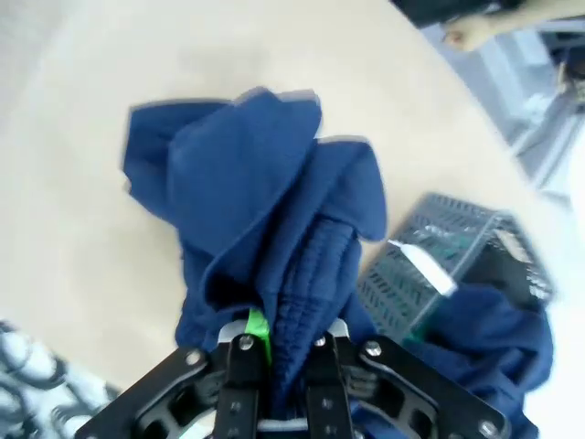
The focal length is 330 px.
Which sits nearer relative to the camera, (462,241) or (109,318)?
(462,241)

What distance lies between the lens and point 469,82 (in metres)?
1.291

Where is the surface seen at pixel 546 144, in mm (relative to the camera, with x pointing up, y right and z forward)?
(451, 1390, 1404)

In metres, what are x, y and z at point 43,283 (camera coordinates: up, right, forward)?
(-0.068, -0.300, 0.316)

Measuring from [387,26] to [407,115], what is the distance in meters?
0.104

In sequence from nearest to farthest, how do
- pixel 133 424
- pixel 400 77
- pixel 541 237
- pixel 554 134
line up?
1. pixel 133 424
2. pixel 400 77
3. pixel 541 237
4. pixel 554 134

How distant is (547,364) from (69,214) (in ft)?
1.715

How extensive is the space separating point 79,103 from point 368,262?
373 millimetres

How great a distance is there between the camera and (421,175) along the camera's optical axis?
14.86 inches

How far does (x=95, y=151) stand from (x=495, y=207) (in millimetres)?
516

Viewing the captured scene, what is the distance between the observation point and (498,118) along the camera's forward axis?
1.389 m

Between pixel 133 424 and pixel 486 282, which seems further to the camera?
pixel 486 282

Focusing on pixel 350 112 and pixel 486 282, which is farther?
pixel 350 112

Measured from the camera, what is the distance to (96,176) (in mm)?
296

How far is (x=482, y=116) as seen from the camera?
370mm

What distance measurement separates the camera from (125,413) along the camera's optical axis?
0.073 m

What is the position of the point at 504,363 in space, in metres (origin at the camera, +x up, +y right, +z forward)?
(-0.109, 0.169, 0.212)

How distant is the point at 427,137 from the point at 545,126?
1648mm

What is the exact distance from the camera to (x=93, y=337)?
0.353 meters

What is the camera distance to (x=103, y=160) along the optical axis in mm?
293

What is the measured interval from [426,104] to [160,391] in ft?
1.247

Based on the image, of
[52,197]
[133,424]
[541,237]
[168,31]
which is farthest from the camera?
[541,237]

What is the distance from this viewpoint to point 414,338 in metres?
0.287
